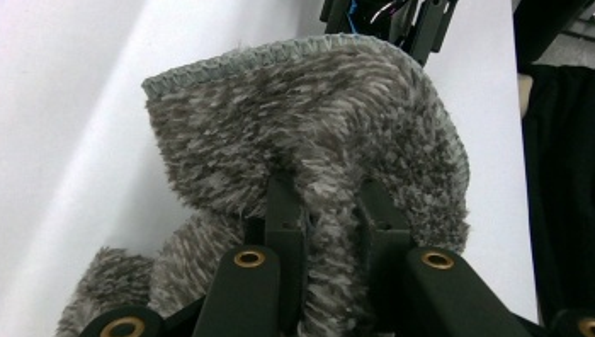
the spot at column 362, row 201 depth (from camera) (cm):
9
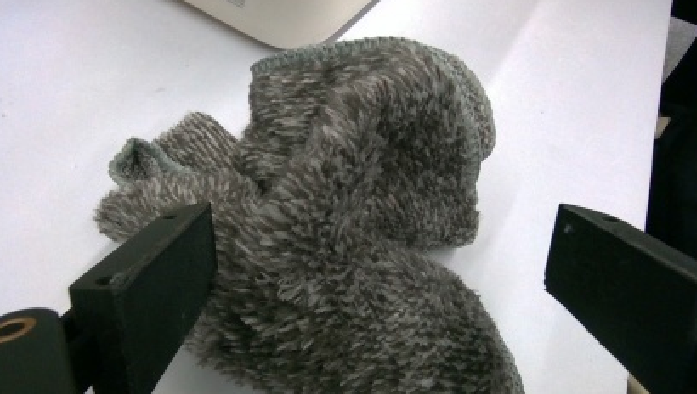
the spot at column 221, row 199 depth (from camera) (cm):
11
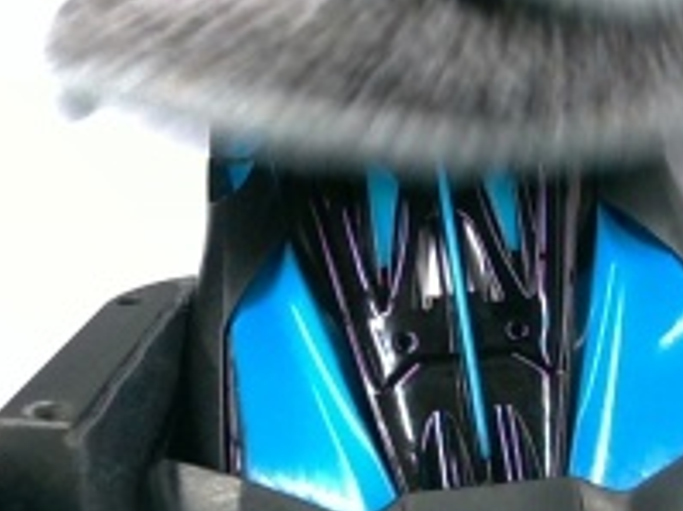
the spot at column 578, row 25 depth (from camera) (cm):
8
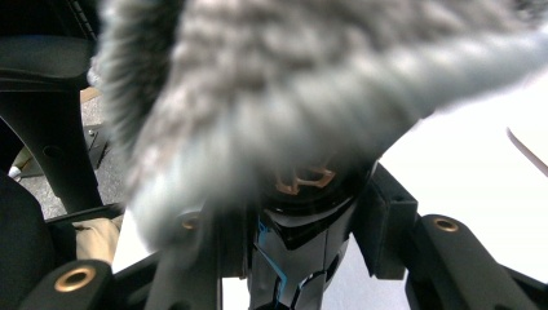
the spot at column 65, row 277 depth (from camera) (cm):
5
